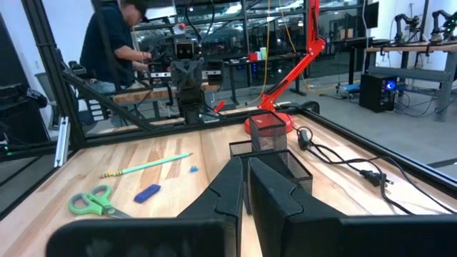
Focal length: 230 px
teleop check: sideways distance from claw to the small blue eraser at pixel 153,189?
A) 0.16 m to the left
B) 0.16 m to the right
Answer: A)
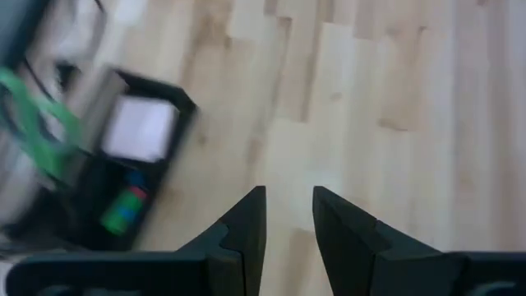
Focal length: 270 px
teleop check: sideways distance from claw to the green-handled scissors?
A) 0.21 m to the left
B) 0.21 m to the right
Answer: A)
